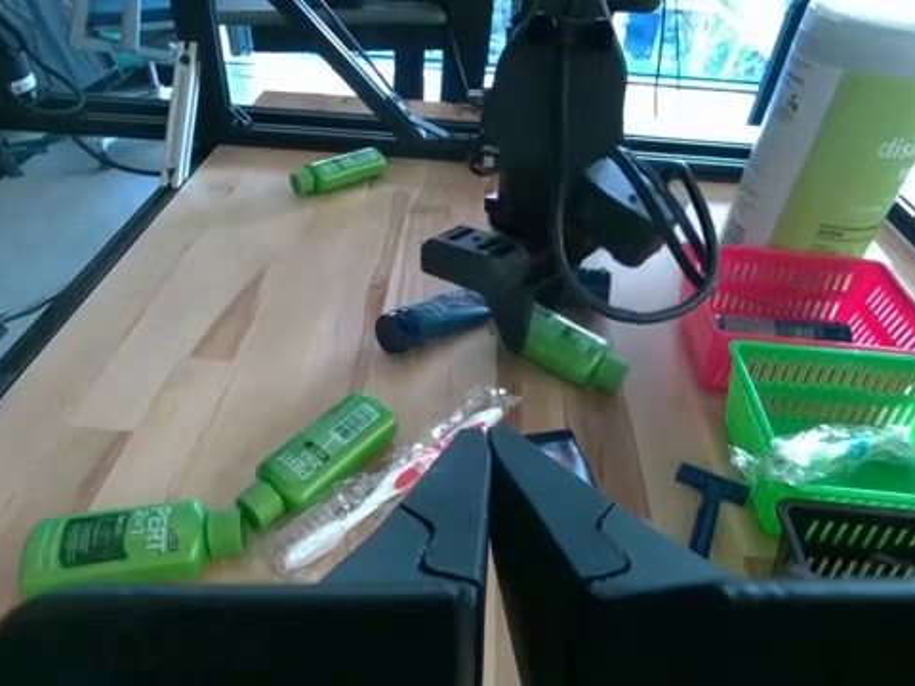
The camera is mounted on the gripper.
- If the image were flipped top to bottom before planning, on which side, right or left, would the cap at column 225, row 526 appear?
a. right
b. left
- b
- Which edge of the photo, left or right, is the black basket at column 856, row 542 farther from?
a. left
b. right
- a
